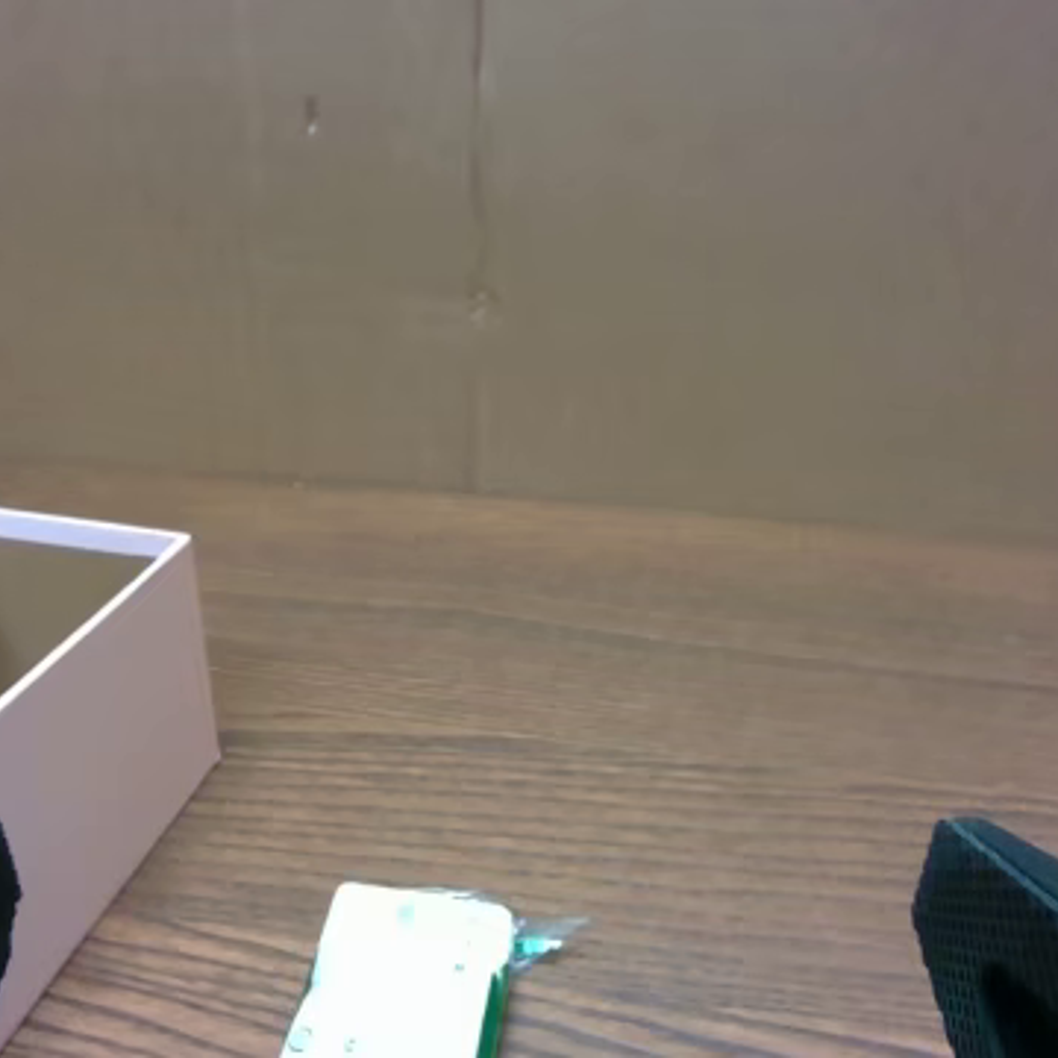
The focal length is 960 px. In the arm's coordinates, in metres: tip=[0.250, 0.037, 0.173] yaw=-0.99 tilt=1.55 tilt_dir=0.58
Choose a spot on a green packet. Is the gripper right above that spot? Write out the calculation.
Green packet: pixel (424, 950)
Going straight down, the gripper lands: below the image
Gap right in the image ≈ -0.008 m
Gap up in the image ≈ 0.127 m
Image right, in the arm's axes = (cos(yaw), sin(yaw)) = (cos(-0.99), sin(-0.99)) = (0.549, -0.836)
Image up, in the arm's axes = (-sin(yaw), cos(yaw)) = (0.836, 0.549)
Move = gap right × image right + gap up × image up = -0.008 × (0.549, -0.836) + 0.127 × (0.836, 0.549) = (0.102, 0.076) m
Goal = tip + move = (0.250, 0.037) + (0.102, 0.076) = (0.352, 0.113) m
Length of the move = √(0.102² + 0.076²) = 0.127 m
Lined up (within 0.02 m)? 0.127 ≥ 0.02, so no
